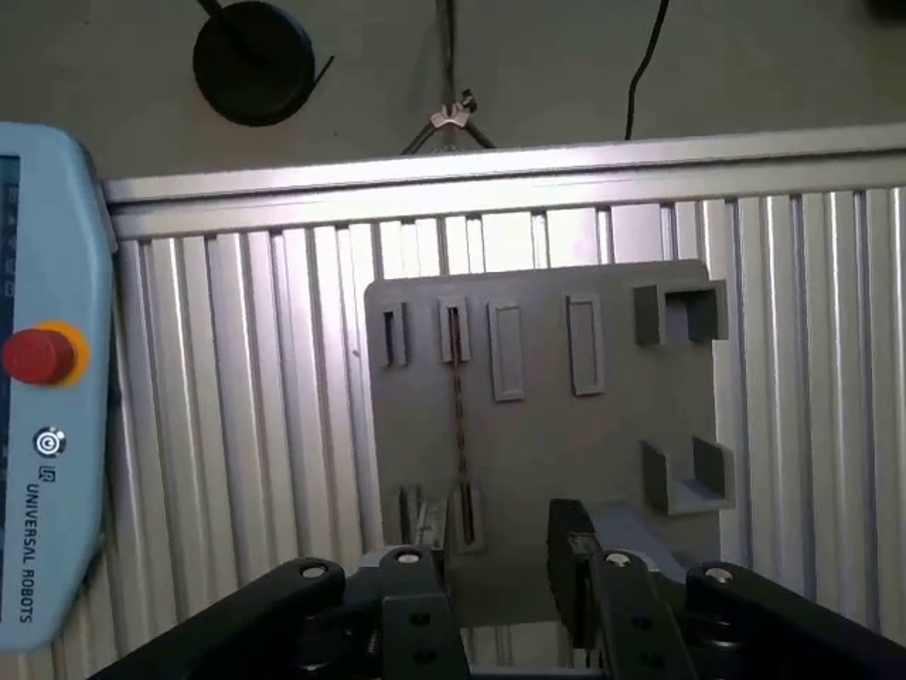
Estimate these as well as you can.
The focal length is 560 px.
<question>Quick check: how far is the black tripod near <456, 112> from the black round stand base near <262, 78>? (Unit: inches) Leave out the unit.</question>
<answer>19.0</answer>
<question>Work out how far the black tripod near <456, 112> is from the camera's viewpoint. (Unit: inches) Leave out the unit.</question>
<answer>32.2</answer>
